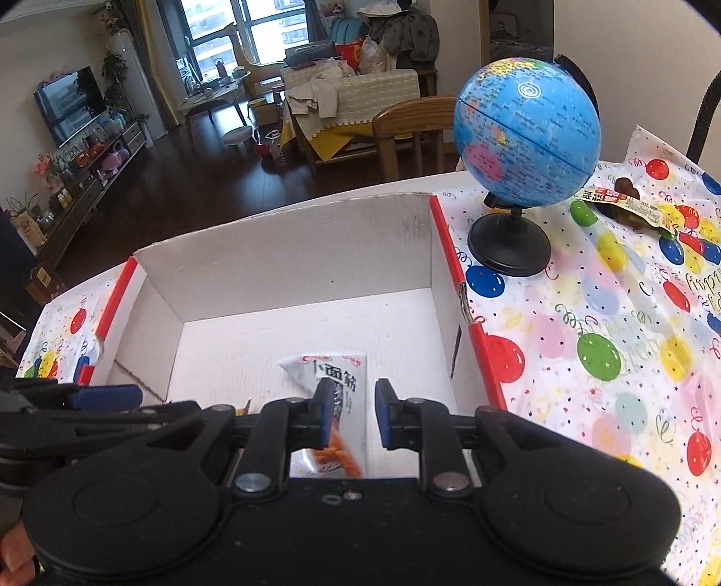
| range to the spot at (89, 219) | 226.8 centimeters |
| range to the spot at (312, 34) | 331.3 centimeters |
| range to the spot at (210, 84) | 274.4 centimeters |
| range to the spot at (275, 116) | 255.7 centimeters |
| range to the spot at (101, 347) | 21.4 centimeters |
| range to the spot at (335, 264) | 30.0 centimeters |
